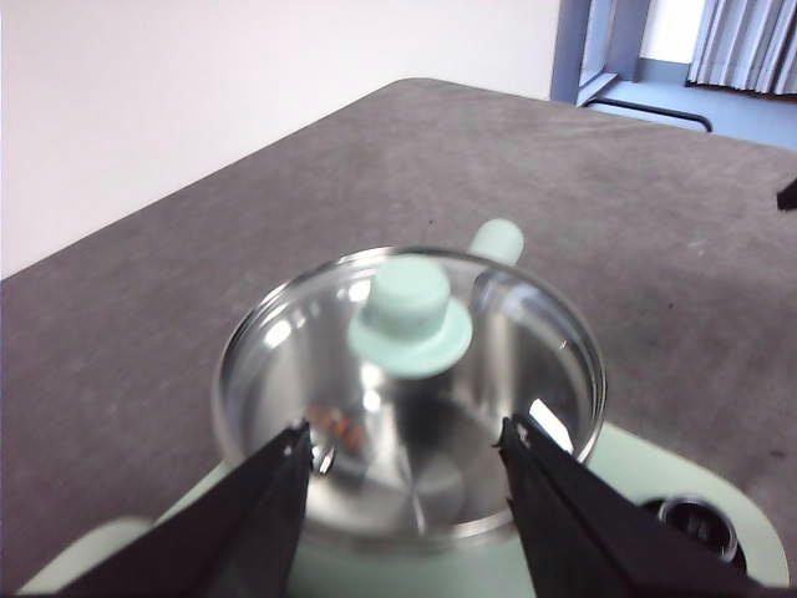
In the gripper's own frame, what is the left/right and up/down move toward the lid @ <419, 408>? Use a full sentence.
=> In the end effector's frame, pointing the fingers straight at the lid @ <419, 408> calls for a shift of 6 mm right and 82 mm down.
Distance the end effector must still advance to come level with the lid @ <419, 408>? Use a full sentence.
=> The approach depth from the fingertips to the lid @ <419, 408> is about 137 mm.
